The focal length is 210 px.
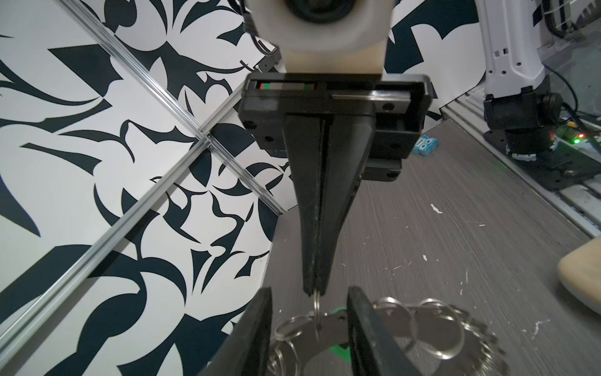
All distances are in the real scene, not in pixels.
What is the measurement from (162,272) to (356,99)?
0.62m

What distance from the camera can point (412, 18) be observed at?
1.860ft

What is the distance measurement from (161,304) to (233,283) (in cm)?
20.0

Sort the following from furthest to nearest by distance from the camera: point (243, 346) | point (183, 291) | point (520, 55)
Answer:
1. point (183, 291)
2. point (520, 55)
3. point (243, 346)

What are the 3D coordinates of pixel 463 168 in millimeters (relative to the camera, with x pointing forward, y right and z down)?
(491, 363, -25)

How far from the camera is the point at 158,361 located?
1.451 ft

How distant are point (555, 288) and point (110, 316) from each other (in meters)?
0.74

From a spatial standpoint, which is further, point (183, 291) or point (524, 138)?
point (183, 291)

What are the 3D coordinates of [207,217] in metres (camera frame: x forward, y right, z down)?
(0.685, -0.329, 0.115)

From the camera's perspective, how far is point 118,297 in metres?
0.44

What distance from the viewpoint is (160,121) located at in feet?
2.27

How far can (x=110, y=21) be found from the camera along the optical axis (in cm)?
63.2

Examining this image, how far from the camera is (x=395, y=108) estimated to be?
113 mm

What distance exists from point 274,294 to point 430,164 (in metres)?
0.56

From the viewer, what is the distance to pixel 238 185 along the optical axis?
2.828 feet

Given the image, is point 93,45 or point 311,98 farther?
point 93,45

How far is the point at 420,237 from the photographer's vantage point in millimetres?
447
